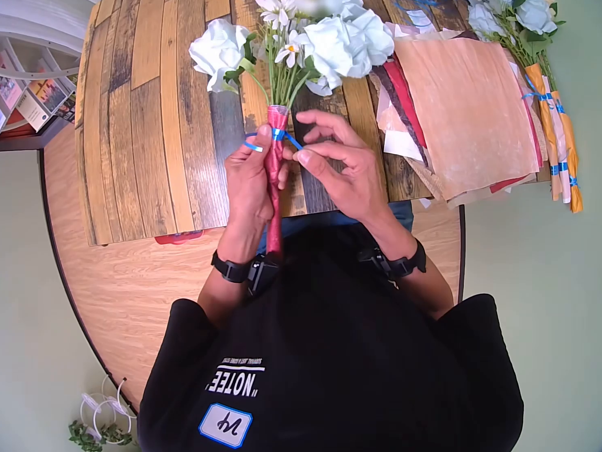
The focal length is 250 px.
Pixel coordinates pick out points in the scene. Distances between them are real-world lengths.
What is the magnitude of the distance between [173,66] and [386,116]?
40.6cm

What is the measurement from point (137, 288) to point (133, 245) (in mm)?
319

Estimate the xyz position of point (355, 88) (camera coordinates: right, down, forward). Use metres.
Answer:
(0.087, -0.214, 0.345)

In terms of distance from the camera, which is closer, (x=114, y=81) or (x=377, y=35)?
(x=377, y=35)

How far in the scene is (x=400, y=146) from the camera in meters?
0.344

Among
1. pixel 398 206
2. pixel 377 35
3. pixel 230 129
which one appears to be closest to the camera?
pixel 377 35

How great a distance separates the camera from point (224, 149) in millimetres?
387

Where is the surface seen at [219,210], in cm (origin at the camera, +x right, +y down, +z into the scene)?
(-13.7, -2.6, 40.8)

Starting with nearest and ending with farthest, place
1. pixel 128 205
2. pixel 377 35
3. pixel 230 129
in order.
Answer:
pixel 377 35 → pixel 230 129 → pixel 128 205

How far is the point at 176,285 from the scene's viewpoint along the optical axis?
1311mm

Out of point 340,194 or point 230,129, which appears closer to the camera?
point 340,194

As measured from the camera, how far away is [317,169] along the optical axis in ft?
0.900

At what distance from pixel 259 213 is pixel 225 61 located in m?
0.200

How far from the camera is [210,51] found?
0.230 meters

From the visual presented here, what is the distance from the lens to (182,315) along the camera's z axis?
0.293 meters

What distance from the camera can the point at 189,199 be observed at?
1.351 ft

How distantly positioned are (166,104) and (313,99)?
276mm

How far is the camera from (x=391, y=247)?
32.8 centimetres

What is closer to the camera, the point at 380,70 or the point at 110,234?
the point at 380,70

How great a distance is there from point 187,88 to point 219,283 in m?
0.349

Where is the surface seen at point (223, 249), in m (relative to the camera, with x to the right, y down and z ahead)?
(-0.109, 0.034, 0.341)

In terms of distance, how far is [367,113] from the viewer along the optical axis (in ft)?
1.151

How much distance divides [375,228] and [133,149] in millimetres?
472
